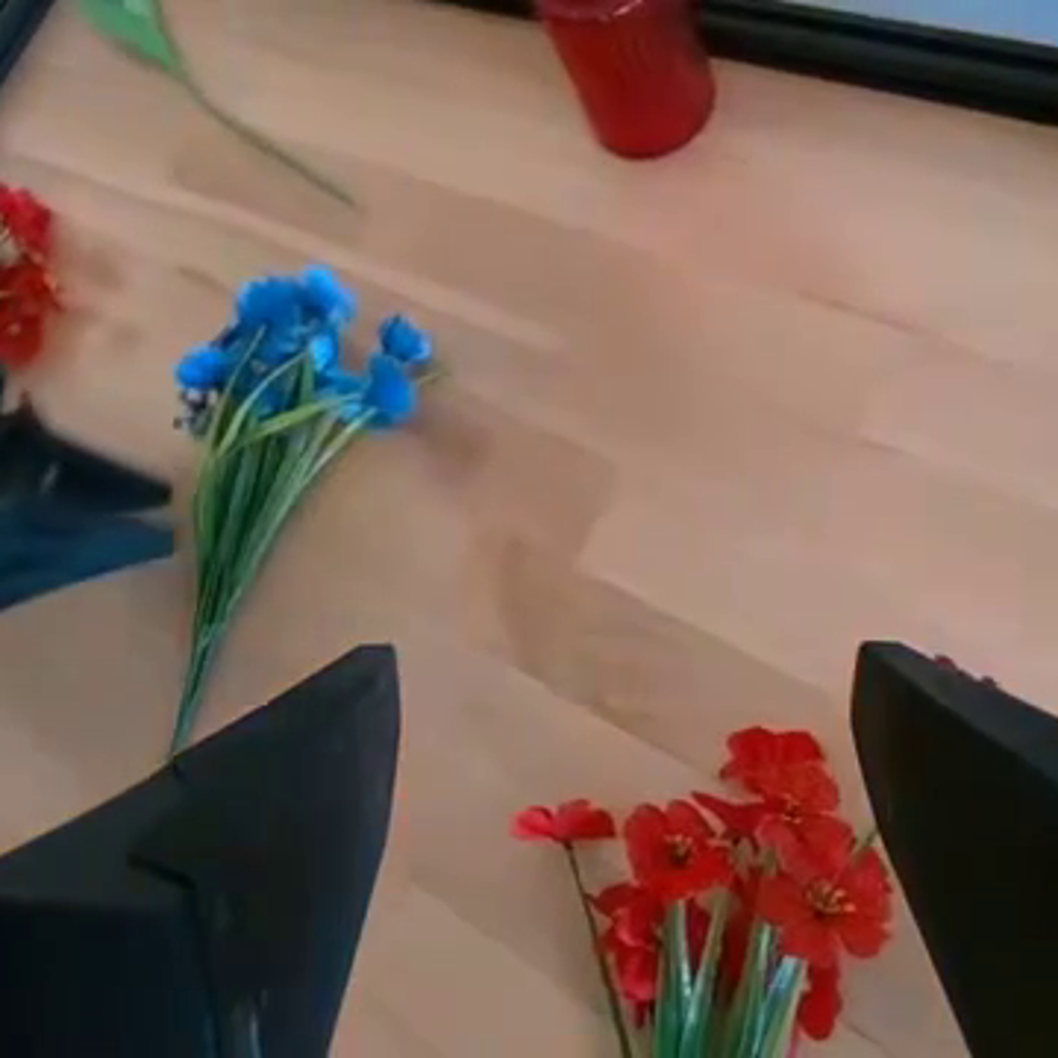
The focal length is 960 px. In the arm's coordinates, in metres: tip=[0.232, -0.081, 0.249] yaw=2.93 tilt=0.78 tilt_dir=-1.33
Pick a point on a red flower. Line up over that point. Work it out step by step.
Red flower: pixel (739, 880)
Spot straight below the gripper: (867, 793)
Offset right in the image ≈ -0.043 m
Offset up in the image ≈ -0.028 m
Image right, in the arm's axes = (cos(yaw), sin(yaw)) = (cos(2.93), sin(2.93)) = (-0.978, 0.210)
Image up, in the arm's axes = (-sin(yaw), cos(yaw)) = (-0.210, -0.978)
Move = offset right × image right + offset up × image up = -0.043 × (-0.978, 0.210) + (-0.028) × (-0.210, -0.978) = (0.048, 0.018) m
Target = tip + move = (0.232, -0.081) + (0.048, 0.018) = (0.280, -0.063) m
Length of the move = √(0.048² + 0.018²) = 0.051 m
Lined up already (within 0.02 m)? 0.051 ≥ 0.02, so no
